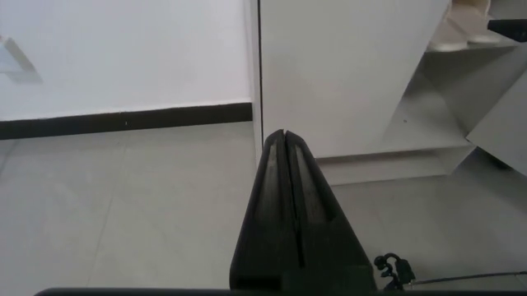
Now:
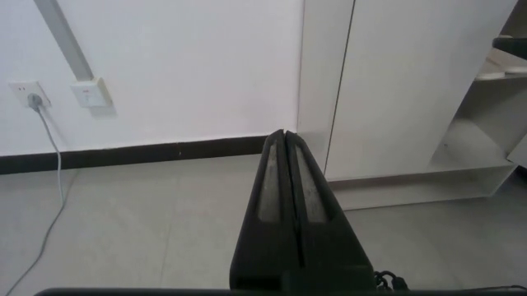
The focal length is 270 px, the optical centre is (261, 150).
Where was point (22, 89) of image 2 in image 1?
out of view
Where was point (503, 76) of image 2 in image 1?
[465, 46]
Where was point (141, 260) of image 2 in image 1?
[74, 238]
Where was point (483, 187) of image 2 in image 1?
[443, 164]
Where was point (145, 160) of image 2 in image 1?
[87, 131]
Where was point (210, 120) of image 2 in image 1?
[151, 88]
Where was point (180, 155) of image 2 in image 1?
[124, 126]
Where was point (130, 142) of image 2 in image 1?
[66, 112]
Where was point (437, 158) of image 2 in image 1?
[391, 137]
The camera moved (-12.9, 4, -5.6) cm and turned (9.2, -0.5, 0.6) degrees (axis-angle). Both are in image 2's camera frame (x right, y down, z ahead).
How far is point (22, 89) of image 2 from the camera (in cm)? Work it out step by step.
Match in image 1: out of view, so can't triangulate
Depth by eye ≈ 64.0 cm
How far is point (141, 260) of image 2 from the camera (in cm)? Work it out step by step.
Match in image 1: (74, 238)
Lens distortion: small
With the camera's turn undone = (74, 238) rotated by (-9.2, 0.5, -0.6) degrees = (66, 290)
Parallax in x = 66 − 141 = -75 px
Pixels from centre = 66 − 261 = -195 px
Depth = (focal length × move right − pixels from centre × move ahead) ÷ parallax = (270 × (-12.9) − (-195) × (-5.6)) ÷ (-75) = (-3483 − 1092) ÷ (-75) = -4575 ÷ (-75) = 61.0 cm
